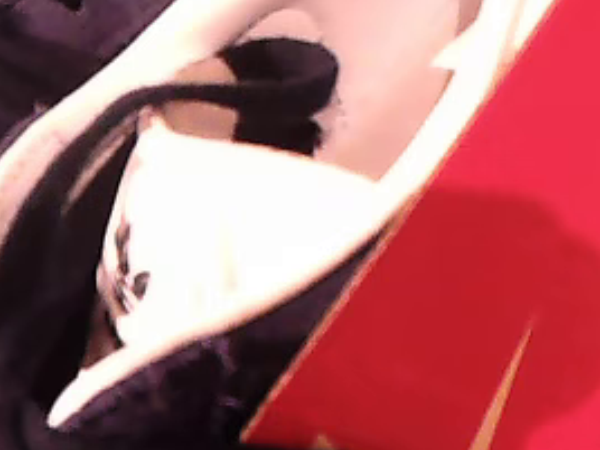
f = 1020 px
how far away is the surface at column 77, row 130 from the camera in this shot
(in cm)
Answer:
About 14.5 centimetres
How far is the surface at column 142, row 135 from me, looking through this camera? (in cm)
Answer:
About 14.2 centimetres
how far away is the surface at column 92, row 202 from the camera in this shot
(in cm)
Answer:
About 14.2 centimetres
Determine the distance from the surface at column 43, row 21 to the surface at column 7, row 92. (in cm)
Answer:
About 1.4 centimetres
